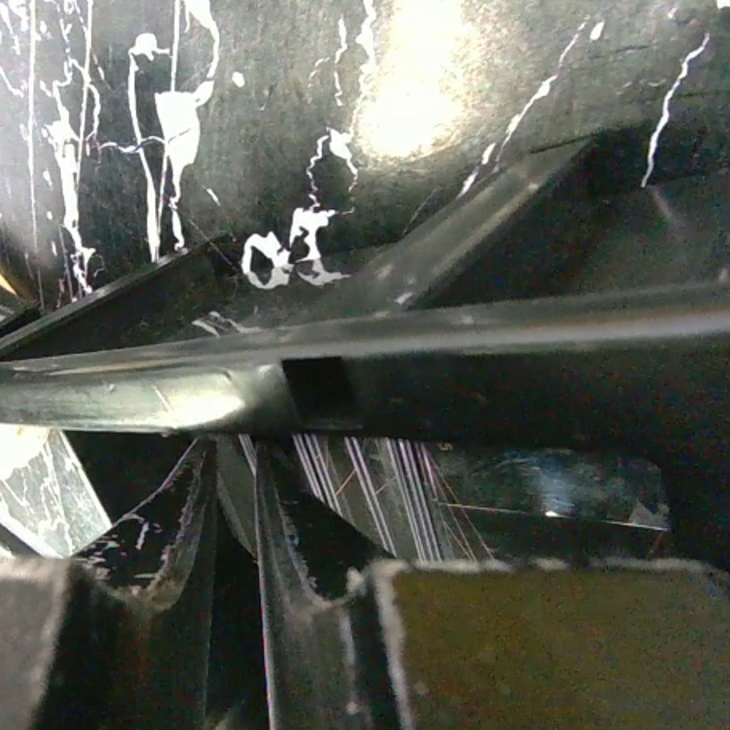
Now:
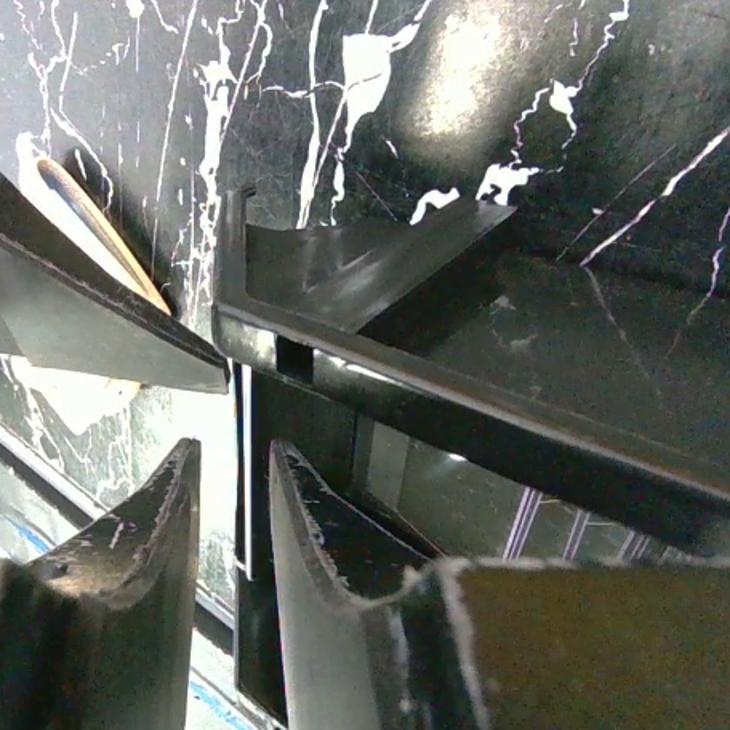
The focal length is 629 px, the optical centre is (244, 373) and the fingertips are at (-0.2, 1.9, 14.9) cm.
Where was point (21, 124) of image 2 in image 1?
out of view
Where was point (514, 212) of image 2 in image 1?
[323, 252]
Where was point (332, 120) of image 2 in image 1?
[161, 173]
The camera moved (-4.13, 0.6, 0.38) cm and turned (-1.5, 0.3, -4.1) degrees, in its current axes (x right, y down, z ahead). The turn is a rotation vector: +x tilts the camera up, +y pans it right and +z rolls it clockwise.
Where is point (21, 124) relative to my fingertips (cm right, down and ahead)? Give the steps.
In image 1: out of view, so can't triangulate
Estimated depth: about 24.6 cm
Right of the camera = (x - centre x) * depth / focal length = (21 - 244) * 24.6 / 629 = -8.7 cm
Down from the camera = (y - centre y) * depth / focal length = (124 - 373) * 24.6 / 629 = -9.7 cm
Offset = (right, down, depth) - fingertips = (-8.7, -9.7, 24.6) - (-0.2, 1.9, 14.9) = (-8.5, -11.6, 9.7) cm
Is that point where the fingertips would close? no
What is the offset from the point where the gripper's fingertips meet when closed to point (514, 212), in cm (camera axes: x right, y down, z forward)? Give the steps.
In image 1: (323, 252)
Lens distortion: small
Without the rotation = (323, 252) rotated by (1.5, -0.3, 4.1) degrees = (329, 241)
Shift in x = 329 - 514 = -185 px
Pixels from centre = 329 - 244 = 85 px
Depth = (focal length * move right - pixels from centre * move ahead) / shift = (629 * (-4.13) - 85 * 0.38) / (-185) = (-2597.77 - 32.3) / (-185) = -2630.07 / (-185) = 14.2 cm
Right of the camera = (x - centre x) * depth / focal length = (514 - 244) * 14.2 / 629 = 6.1 cm
Down from the camera = (y - centre y) * depth / focal length = (212 - 373) * 14.2 / 629 = -3.6 cm
Offset = (right, down, depth) - fingertips = (6.1, -3.6, 14.2) - (-0.2, 1.9, 14.9) = (6.3, -5.5, -0.7) cm
Is that point where the fingertips would close? no
